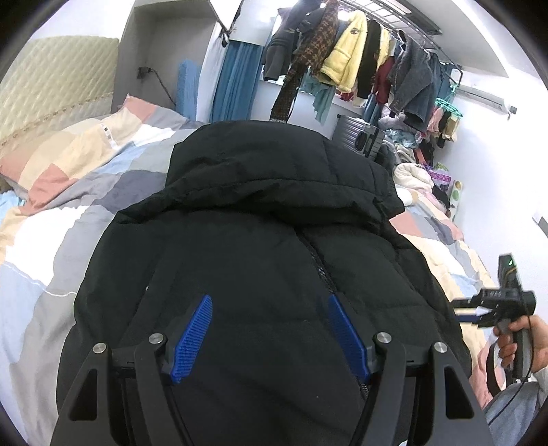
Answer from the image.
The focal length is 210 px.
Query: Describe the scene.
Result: A large black padded garment is spread out on a bed with a patterned cover in soft colours. Behind it, many clothes hang on a rack by a white wall. Gripper jaws show at the bottom edge, and a hand holding another gripper is at the right.
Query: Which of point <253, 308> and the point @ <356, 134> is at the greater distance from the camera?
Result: The point @ <356, 134>
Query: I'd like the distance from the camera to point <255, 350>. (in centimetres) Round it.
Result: Approximately 16 cm
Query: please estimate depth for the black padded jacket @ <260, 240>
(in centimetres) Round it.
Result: Approximately 29 cm
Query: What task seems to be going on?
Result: Someone seems to be handling or folding a garment on a bed using hand-held grippers.
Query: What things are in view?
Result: Bed, black padded garment, clothes rack, hanging clothes, grippers, a hand
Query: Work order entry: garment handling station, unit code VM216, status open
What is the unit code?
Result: The unit code is VM216.
